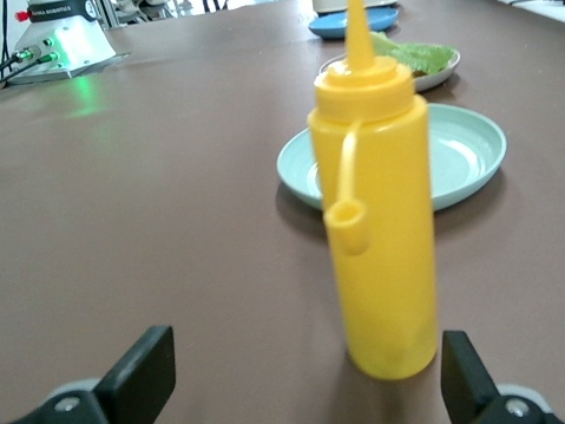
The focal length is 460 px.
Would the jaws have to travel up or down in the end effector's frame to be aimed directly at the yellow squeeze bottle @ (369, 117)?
up

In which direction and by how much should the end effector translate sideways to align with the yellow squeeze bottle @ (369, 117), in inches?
0.8 inches right

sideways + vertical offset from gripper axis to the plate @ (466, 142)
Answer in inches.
5.0 inches right and 2.3 inches up

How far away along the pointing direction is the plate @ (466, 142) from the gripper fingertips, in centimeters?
approximately 26.4 centimeters

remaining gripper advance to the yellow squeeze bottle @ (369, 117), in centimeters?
approximately 0.5 centimeters

